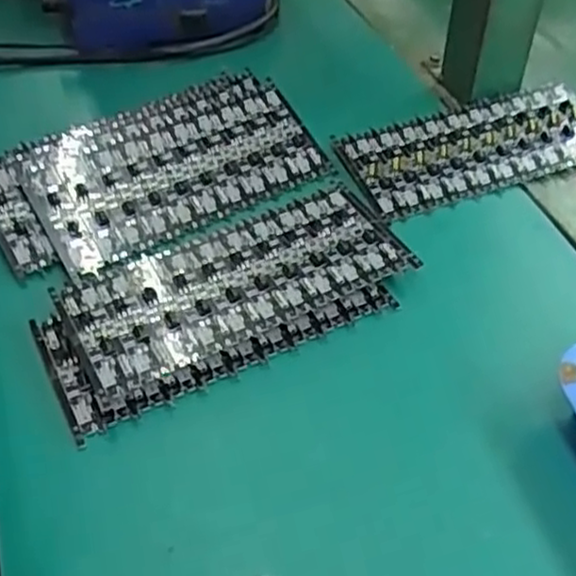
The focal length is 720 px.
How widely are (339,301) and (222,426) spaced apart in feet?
0.283

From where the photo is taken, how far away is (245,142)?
1.451 feet

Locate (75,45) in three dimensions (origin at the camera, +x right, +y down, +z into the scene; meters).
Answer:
(-0.157, -0.180, 0.553)

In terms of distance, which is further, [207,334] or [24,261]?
[24,261]

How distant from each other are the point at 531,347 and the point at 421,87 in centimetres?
24.6

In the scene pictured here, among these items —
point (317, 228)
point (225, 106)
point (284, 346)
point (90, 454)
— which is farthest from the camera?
point (225, 106)

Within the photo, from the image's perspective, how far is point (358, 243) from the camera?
0.376 m

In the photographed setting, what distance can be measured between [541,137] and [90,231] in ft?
0.909

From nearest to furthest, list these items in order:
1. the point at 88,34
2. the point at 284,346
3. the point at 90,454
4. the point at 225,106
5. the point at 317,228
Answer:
1. the point at 90,454
2. the point at 284,346
3. the point at 317,228
4. the point at 225,106
5. the point at 88,34

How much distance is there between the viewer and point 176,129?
0.442 meters

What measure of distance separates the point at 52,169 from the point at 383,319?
0.209 meters

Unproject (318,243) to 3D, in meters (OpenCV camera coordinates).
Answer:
(0.016, -0.023, 0.378)

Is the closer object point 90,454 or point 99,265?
point 90,454

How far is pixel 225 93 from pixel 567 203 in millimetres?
218

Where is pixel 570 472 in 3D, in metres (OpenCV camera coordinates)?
(0.119, 0.078, 0.298)

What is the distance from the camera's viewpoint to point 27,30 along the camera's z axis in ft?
1.894

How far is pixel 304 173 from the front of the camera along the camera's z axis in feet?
1.442

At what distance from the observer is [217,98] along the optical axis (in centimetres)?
45.7

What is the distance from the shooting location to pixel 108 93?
55.1cm

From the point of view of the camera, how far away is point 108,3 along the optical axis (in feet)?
1.739

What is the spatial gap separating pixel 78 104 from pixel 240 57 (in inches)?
5.02

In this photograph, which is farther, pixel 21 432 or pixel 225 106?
pixel 225 106

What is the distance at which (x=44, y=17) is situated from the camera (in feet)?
1.852
